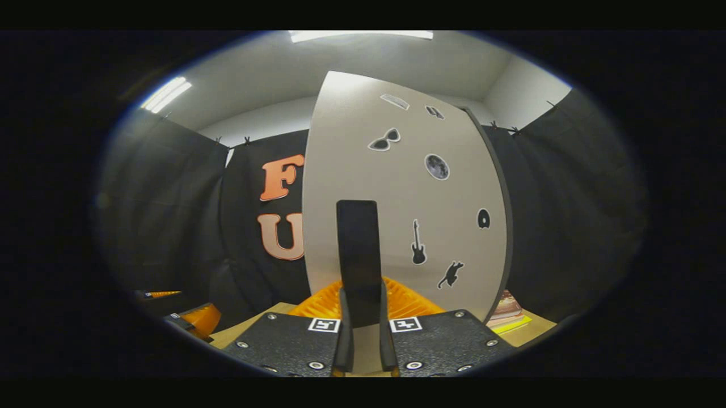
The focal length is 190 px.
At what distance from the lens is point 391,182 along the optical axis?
177 mm

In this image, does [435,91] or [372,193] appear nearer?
[372,193]

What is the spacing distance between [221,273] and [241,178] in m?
0.625

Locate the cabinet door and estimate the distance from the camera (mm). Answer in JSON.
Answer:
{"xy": [397, 198], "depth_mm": 176}

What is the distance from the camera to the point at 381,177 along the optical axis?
0.173 m

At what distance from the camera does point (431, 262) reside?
0.179 metres

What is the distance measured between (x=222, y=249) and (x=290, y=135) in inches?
31.91

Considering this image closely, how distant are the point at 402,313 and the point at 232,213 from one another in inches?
40.65

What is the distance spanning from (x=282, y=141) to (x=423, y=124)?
0.869 meters

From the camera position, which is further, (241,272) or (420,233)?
(241,272)

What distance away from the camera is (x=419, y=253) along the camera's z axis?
17.5 centimetres

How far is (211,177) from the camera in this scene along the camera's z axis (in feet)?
2.399

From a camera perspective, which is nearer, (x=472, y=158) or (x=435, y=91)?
(x=472, y=158)

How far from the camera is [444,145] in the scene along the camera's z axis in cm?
21.8

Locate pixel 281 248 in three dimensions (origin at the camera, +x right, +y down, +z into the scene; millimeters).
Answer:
(-402, 221, 793)

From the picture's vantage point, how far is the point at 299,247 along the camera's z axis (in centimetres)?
78.7

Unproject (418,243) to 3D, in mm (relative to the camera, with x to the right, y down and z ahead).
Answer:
(56, 41, 176)

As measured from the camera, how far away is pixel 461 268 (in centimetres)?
19.1
